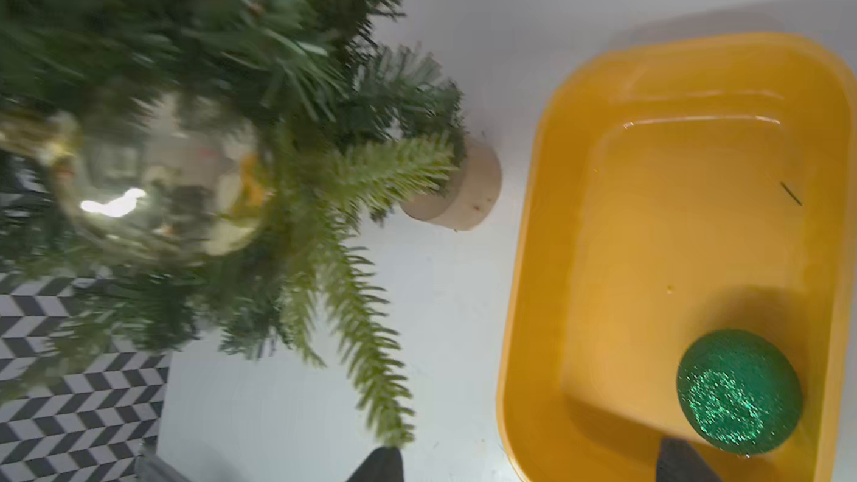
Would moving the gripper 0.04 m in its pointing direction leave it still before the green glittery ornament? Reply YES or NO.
YES
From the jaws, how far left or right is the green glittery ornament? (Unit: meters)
0.115 m right
